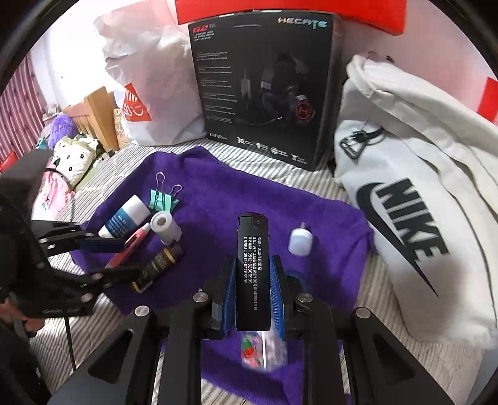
[request] What's the small white cap at (301, 238)'s width?
[reply] 2.4 centimetres
[request] Which of these two is further from the camera: the purple towel at (217, 193), the black lighter at (253, 259)?
[reply] The purple towel
[request] distance from the white Nike bag at (414, 196) to the black lighter at (253, 259)?
[reply] 15.1 centimetres
[request] What's the spatial distance between the small white cap at (301, 238) and the purple towel at (217, 193)?
[reply] 12.8 centimetres
[request] How far is the white Nike bag at (414, 196) from me, looking through this camera?
[reply] 12.6 centimetres
